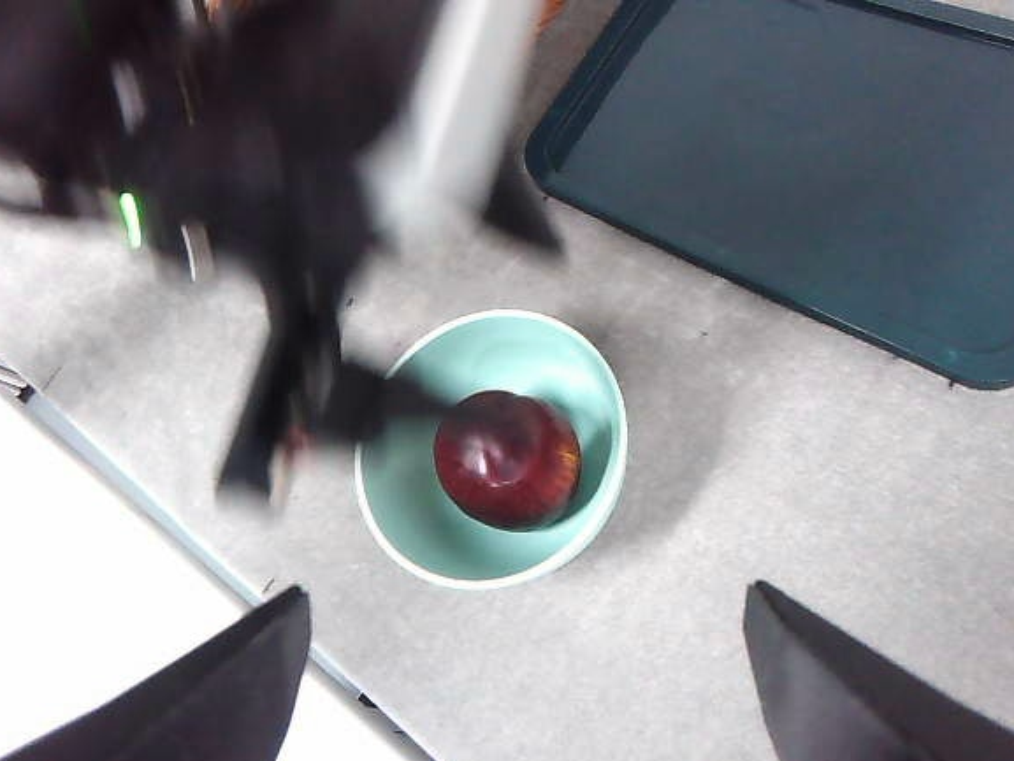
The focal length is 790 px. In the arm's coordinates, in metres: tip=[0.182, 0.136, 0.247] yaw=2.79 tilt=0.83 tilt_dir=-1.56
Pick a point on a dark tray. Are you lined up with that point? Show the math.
Dark tray: pixel (830, 159)
Spot straight below the gripper: (728, 697)
Offset right in the picture ≈ 0.069 m
Offset up in the picture ≈ 0.235 m
Picture right, in the arm's axes = (cos(yaw), sin(yaw)) = (cos(2.79), sin(2.79)) = (-0.939, 0.344)
Picture up, in the arm's axes = (-sin(yaw), cos(yaw)) = (-0.344, -0.939)
Move = offset right · picture right + offset up · picture up = 0.069 · (-0.939, 0.344) + 0.235 · (-0.344, -0.939) = (-0.146, -0.197) m
Target = tip + move = (0.182, 0.136) + (-0.146, -0.197) = (0.036, -0.061) m
Distance to move = √((-0.146)² + (-0.197)²) = 0.245 m
Lined up (within 0.02 m)? 0.245 ≥ 0.02, so no
